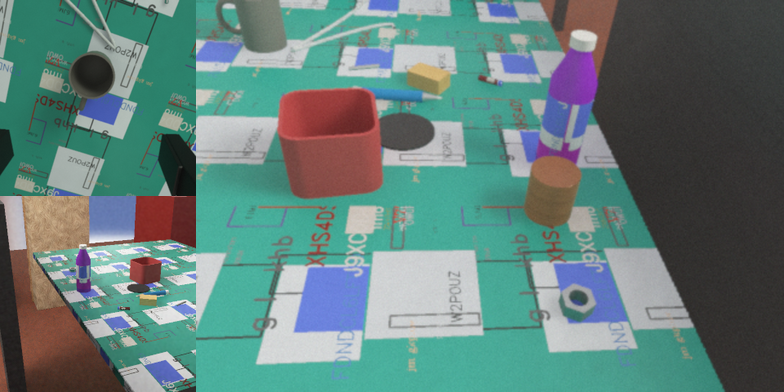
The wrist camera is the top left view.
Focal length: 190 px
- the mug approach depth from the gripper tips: 27.5 centimetres
